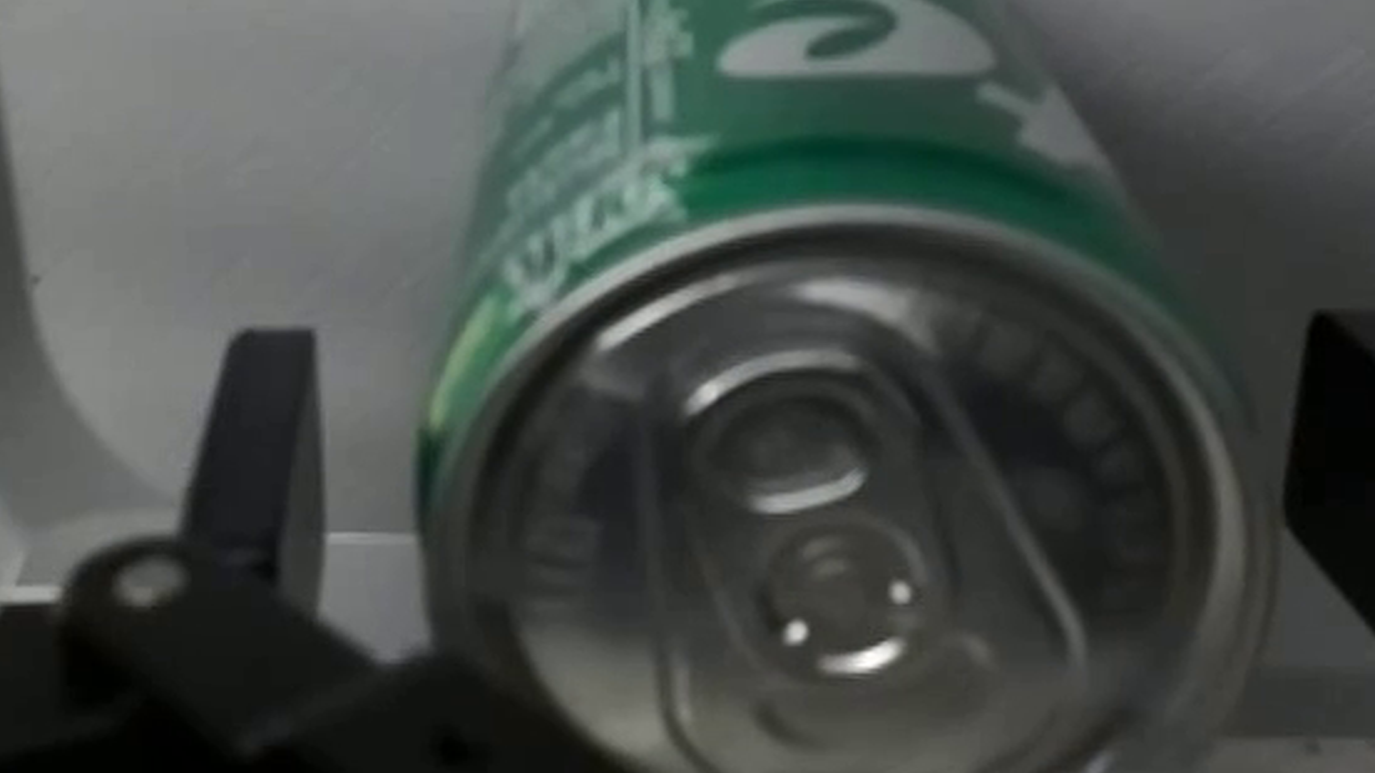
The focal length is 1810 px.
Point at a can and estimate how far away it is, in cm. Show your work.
Pixel: (854, 523)
Edge pixels: (452, 337), (1187, 306)
Span in the image = sqrt((1187 - 452)^2 + (337 - 306)^2) = 736 px
Physical span: about 4.6 cm
Distance = focal length * physical span / span in the image = 1810 * 4.6 / 736 = 11.3 cm
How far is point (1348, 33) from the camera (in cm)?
20.6
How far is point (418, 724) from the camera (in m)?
0.09
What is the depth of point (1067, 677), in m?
0.12
